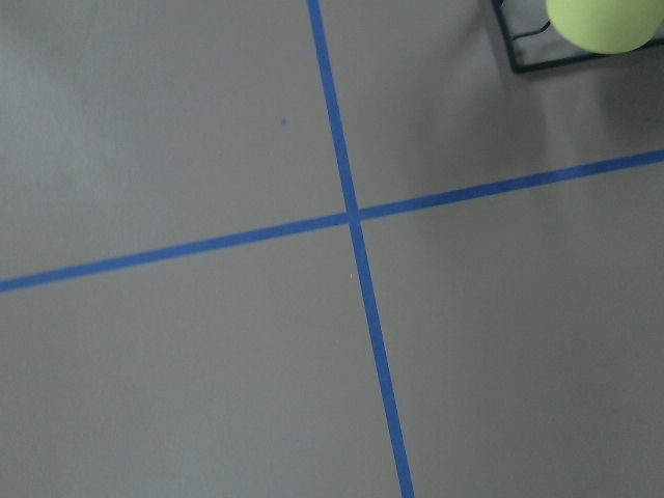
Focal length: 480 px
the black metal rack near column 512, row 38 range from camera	411 mm
